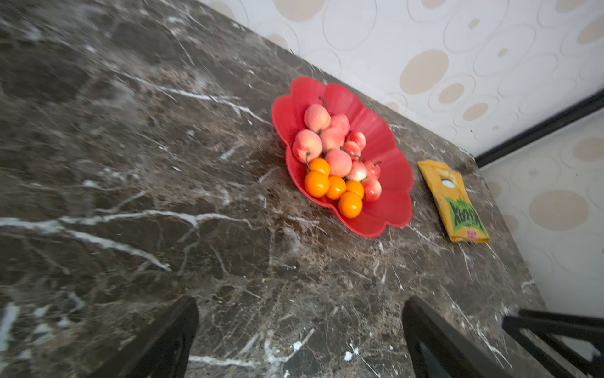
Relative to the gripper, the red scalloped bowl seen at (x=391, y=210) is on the right.
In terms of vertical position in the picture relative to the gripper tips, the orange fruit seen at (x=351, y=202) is further up.
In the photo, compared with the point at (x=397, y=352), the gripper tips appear higher.
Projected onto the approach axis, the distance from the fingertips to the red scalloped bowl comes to 21.0cm.
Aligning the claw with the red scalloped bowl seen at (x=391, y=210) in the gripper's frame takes 14.0cm to the right and 8.5cm down.
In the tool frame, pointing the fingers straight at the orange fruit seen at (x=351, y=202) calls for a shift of 7.0cm to the right and 5.6cm down.
